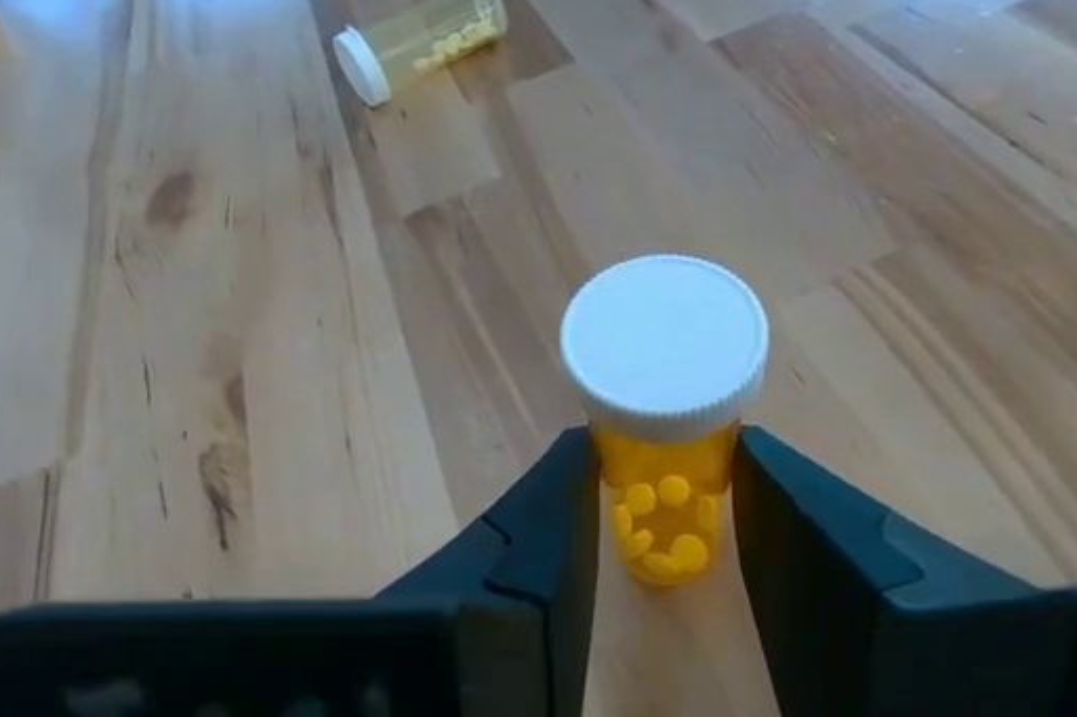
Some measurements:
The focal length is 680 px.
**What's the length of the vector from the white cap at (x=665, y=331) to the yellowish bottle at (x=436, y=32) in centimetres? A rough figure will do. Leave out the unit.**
22

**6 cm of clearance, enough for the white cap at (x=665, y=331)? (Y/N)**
Y

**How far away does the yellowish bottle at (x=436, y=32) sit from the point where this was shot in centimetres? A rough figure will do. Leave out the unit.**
26

